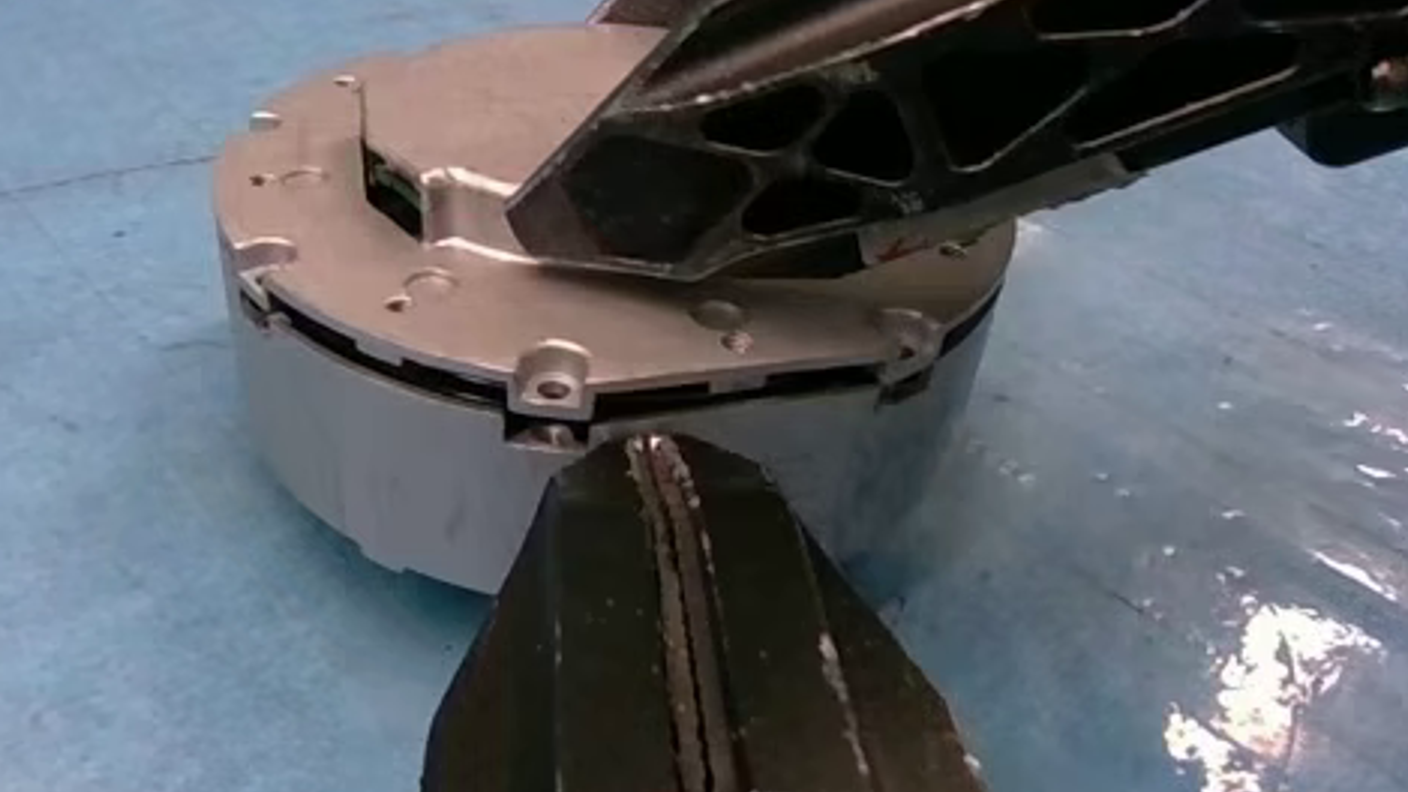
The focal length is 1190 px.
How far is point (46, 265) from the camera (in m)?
0.184
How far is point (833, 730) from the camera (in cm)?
6.4
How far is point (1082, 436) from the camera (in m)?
0.166
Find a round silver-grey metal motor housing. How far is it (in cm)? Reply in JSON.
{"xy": [427, 370], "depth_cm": 10.5}
